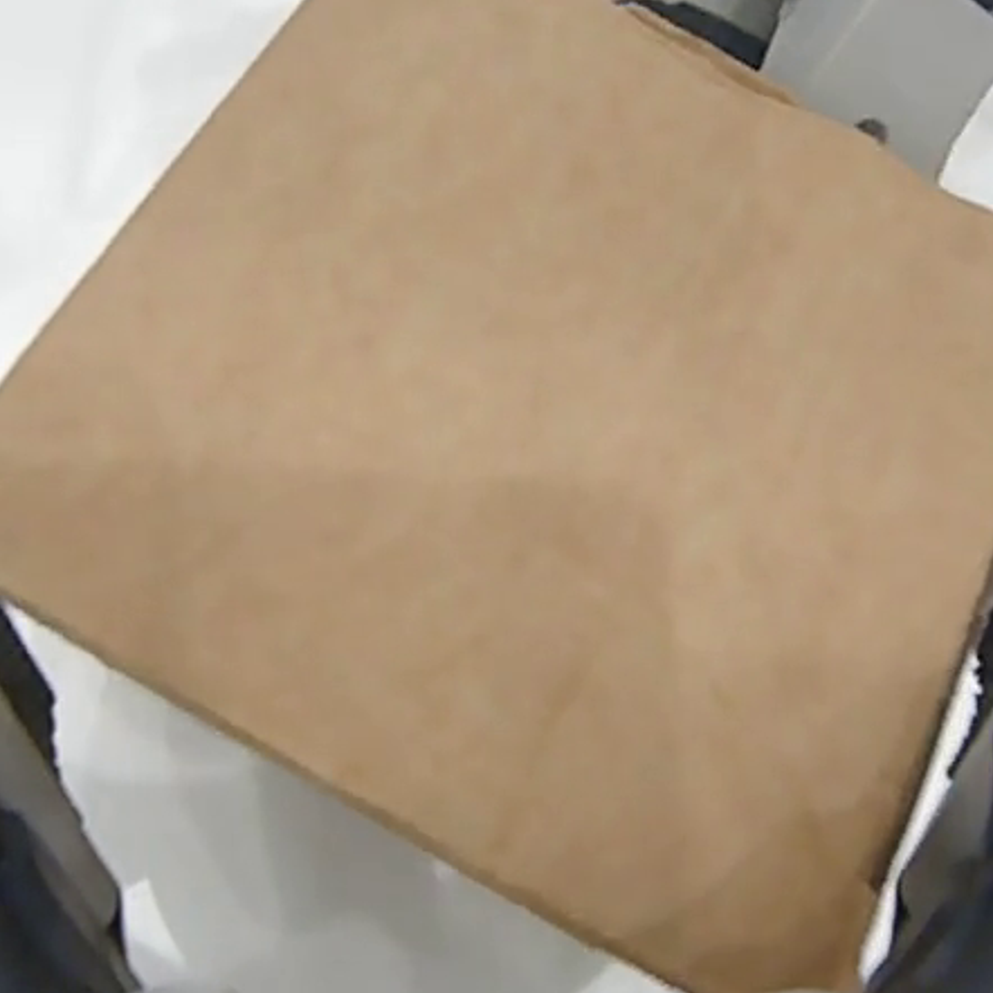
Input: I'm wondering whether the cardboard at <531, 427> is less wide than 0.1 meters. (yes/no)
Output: yes
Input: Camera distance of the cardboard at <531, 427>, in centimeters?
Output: It's 8.5 centimeters away.
